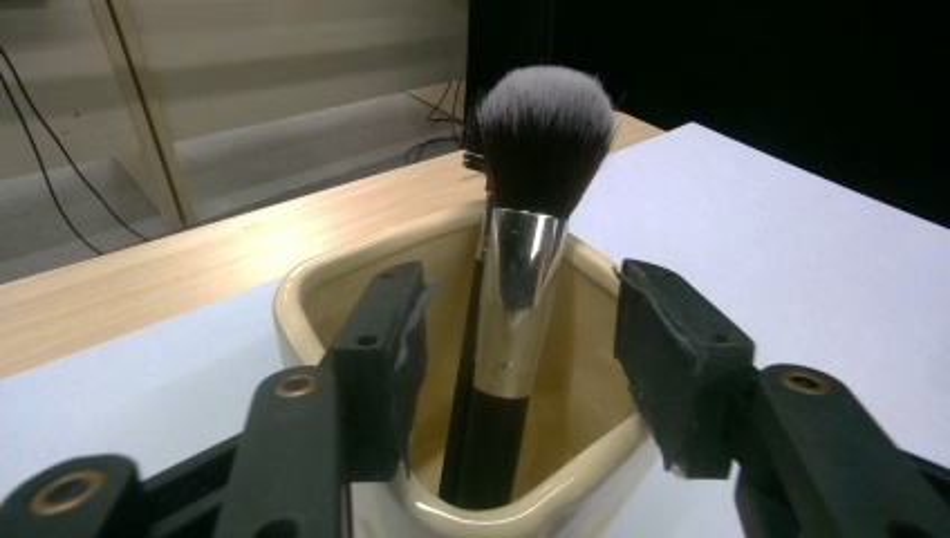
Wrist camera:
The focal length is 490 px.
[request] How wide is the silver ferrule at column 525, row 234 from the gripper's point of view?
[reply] 1.8 cm
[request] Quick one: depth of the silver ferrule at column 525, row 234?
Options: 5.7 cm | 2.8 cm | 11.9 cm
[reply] 11.9 cm
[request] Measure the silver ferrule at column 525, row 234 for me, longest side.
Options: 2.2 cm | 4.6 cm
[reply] 4.6 cm
